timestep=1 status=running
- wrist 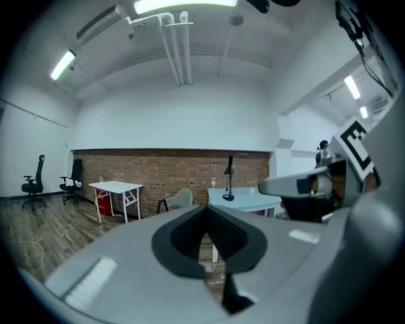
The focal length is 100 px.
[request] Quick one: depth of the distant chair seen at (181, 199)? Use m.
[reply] 1.33
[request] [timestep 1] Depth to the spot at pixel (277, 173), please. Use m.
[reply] 1.48
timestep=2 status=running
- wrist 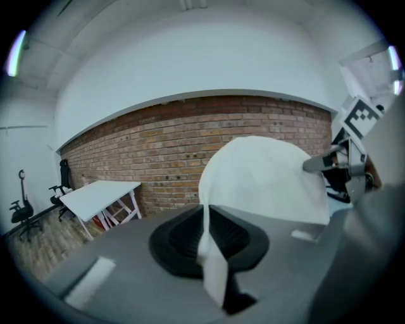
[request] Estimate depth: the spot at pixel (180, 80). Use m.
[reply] 0.54
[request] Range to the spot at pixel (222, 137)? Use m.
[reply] 0.74
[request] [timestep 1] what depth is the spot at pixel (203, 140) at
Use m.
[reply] 1.53
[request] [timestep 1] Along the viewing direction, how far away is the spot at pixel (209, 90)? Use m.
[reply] 1.63
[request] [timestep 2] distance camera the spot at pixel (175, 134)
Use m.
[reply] 0.75
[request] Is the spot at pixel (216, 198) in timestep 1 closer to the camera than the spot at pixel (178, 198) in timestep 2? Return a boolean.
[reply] false
